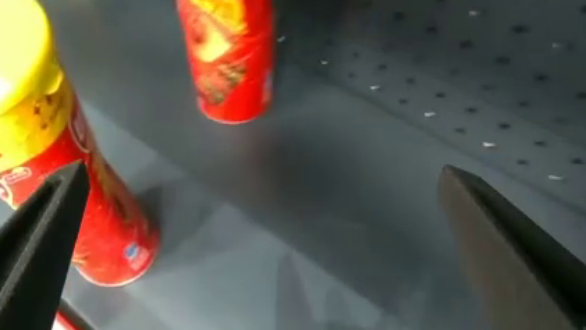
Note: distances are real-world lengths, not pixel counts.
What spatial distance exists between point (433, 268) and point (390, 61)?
16.4 centimetres

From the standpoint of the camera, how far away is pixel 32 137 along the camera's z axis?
0.550 feet

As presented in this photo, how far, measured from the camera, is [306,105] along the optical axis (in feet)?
1.39

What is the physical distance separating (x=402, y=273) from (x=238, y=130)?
0.18m

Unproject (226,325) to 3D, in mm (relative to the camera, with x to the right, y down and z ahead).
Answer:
(-48, 114, 317)

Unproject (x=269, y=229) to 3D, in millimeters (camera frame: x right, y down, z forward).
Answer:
(-19, 50, 358)

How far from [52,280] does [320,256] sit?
27.3 cm

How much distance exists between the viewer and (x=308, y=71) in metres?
0.45

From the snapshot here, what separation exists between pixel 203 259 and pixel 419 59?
224mm

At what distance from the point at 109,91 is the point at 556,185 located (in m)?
0.40

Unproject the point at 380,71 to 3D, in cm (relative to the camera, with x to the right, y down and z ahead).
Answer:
(7.1, -7.7, 39.5)

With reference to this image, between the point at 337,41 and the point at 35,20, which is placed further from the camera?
the point at 337,41

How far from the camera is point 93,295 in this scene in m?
0.32

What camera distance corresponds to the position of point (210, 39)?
33.0 centimetres

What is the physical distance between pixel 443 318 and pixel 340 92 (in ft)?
0.70

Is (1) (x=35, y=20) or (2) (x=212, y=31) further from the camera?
(2) (x=212, y=31)

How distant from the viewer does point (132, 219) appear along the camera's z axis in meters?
0.29

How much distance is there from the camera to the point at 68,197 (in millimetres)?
98

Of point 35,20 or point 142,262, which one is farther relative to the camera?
point 142,262

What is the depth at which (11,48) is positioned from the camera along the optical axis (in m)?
0.16

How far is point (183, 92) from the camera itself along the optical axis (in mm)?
436
